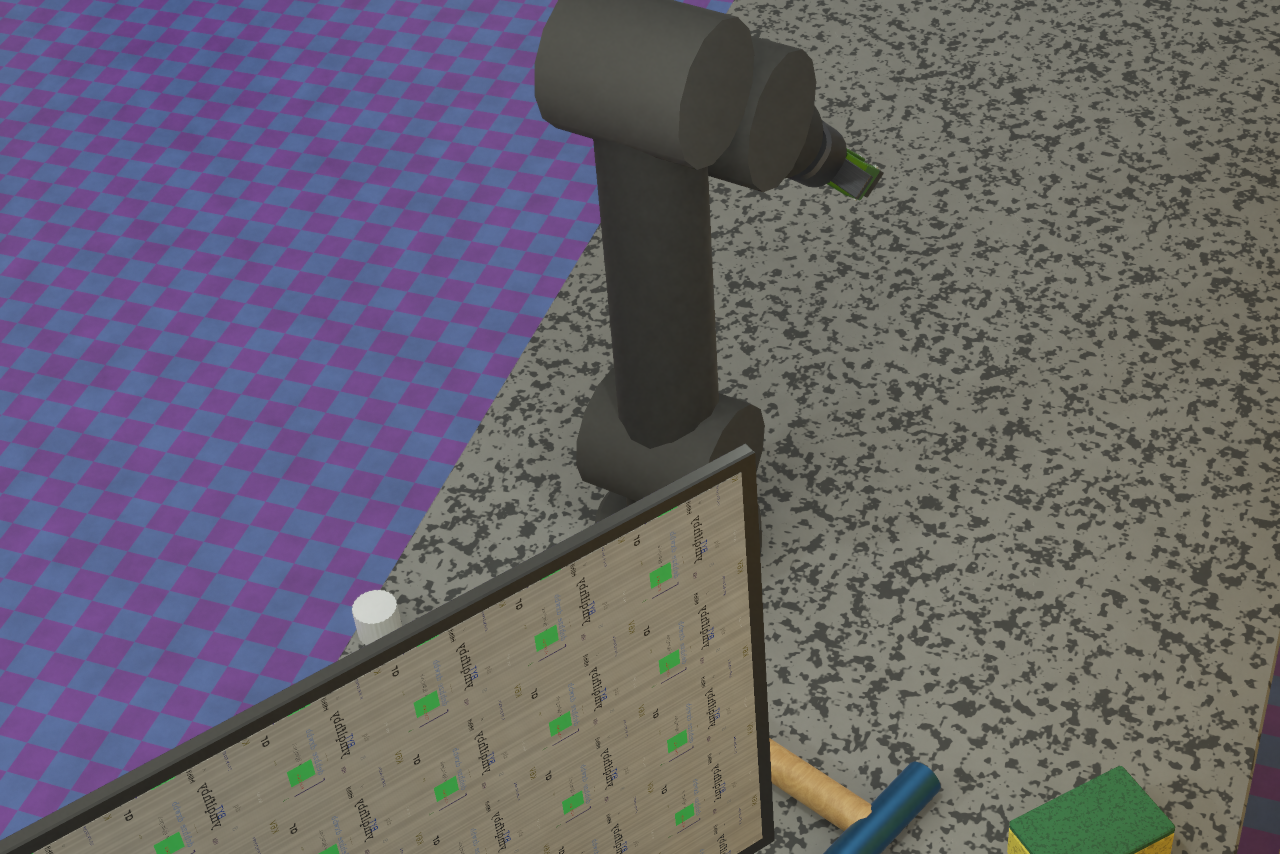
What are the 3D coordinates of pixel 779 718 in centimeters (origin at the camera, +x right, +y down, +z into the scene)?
(9.9, 20.7, 148.5)

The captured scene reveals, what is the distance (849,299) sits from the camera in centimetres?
180.5

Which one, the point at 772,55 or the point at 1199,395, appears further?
the point at 1199,395

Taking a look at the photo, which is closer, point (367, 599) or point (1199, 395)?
point (367, 599)

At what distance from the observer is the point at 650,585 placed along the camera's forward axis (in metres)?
1.03

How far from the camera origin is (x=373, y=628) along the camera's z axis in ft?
5.07

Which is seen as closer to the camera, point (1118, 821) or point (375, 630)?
point (1118, 821)

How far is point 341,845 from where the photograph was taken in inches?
39.79

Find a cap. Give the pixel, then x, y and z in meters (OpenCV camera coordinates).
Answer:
(375, 615), at (-0.195, 0.139, 1.546)

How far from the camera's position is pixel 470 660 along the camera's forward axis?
98.7cm

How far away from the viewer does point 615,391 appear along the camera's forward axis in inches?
59.46

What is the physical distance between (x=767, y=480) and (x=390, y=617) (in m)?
0.32

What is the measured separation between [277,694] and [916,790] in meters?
0.60

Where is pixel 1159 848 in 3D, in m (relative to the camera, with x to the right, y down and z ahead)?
(0.337, 0.274, 1.360)

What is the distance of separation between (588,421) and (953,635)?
1.013 ft

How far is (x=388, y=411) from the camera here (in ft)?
9.00

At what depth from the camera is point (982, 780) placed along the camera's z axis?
143.4cm

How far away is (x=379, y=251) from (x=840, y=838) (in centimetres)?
176.2
